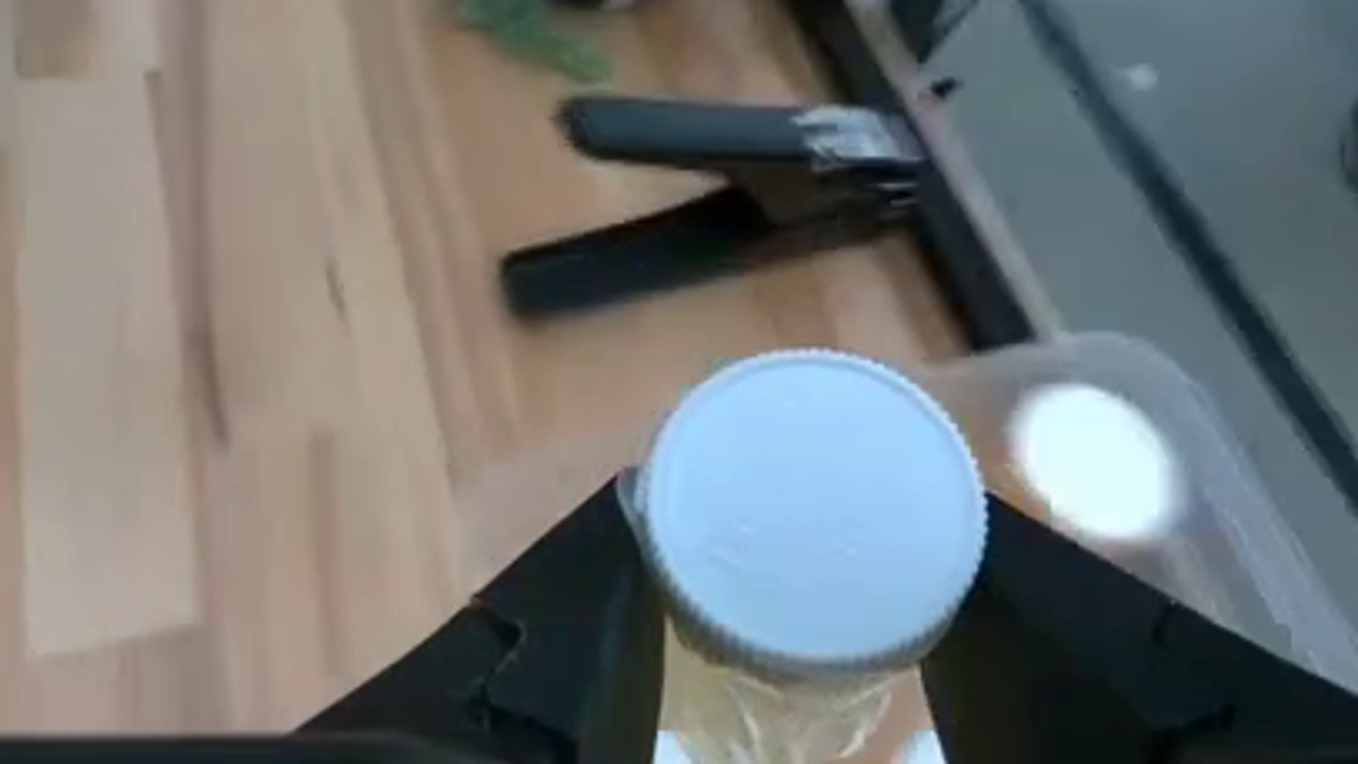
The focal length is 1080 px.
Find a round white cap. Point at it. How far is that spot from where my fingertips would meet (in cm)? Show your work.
Where the fingertips would meet: at (807, 509), depth ≈ 10.9 cm
Round white cap: at (812, 495), depth ≈ 8.4 cm
Forward = object depth − fingertip depth = 8.4 − 10.9 = -2.5 cm
Right of the fingertips ≈ -0.2 cm
Down from the fingertips ≈ -0.5 cm
Total distance = √(forward² + right² + down²) = √((-2.5)² + (-0.2)² + (-0.5)²) = 2.6 cm
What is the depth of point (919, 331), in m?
0.381
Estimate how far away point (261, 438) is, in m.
0.315
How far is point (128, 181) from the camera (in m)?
0.354
